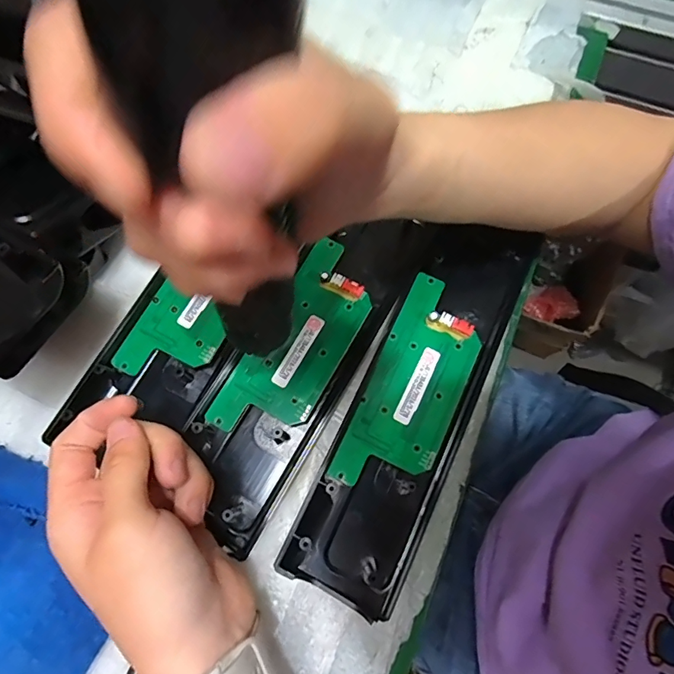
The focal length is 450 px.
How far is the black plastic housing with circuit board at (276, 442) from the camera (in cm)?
27.5
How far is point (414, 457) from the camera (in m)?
0.262
